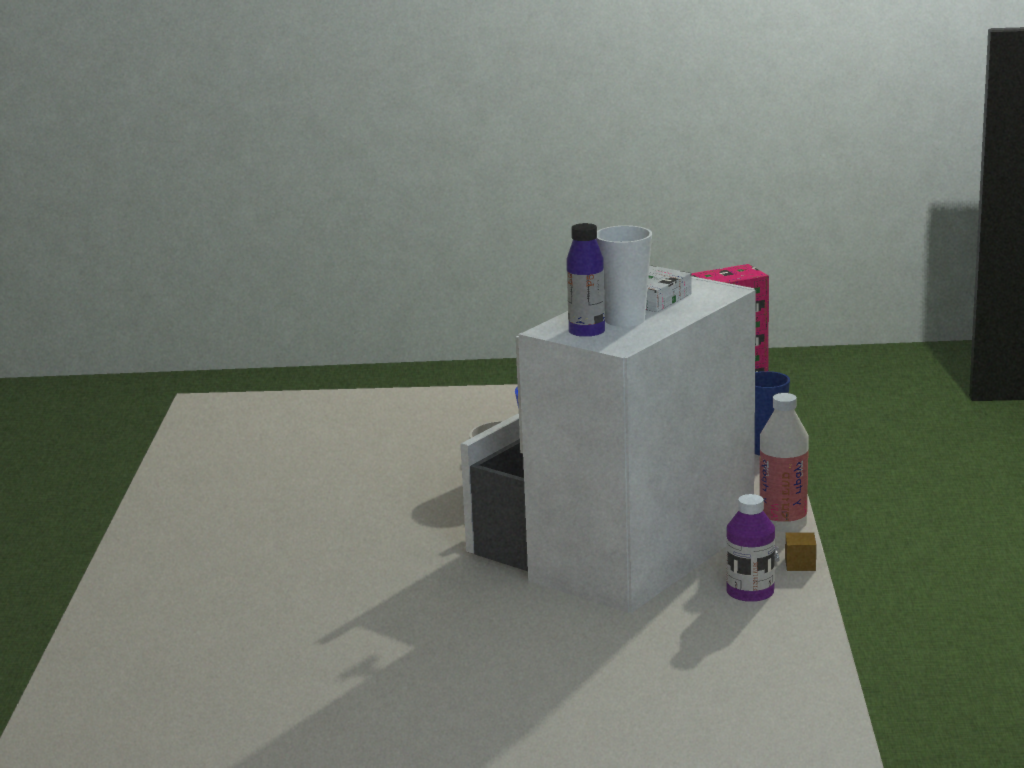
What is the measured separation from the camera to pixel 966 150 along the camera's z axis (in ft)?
17.167

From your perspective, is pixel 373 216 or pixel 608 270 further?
pixel 373 216

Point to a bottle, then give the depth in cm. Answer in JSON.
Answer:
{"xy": [784, 466], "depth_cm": 247.9}

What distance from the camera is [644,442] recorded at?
2270mm

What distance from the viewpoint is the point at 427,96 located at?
517.0 cm

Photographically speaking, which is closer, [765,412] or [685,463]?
[685,463]

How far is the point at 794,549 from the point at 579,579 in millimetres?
277

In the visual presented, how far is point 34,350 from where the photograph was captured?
213.92 inches

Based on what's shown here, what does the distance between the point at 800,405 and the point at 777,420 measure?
259.2 centimetres

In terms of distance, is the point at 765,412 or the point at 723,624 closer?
the point at 723,624

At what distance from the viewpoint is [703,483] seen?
2.401m

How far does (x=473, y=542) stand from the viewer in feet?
8.098

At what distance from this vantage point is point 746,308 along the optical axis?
240.0 cm

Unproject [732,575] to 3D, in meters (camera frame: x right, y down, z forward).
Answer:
(0.271, 0.235, 2.339)

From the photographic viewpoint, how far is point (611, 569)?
7.605 ft

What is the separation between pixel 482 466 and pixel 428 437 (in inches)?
17.37

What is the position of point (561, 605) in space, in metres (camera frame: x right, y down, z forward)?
(0.061, 0.273, 2.349)

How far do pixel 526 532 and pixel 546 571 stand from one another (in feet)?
0.180
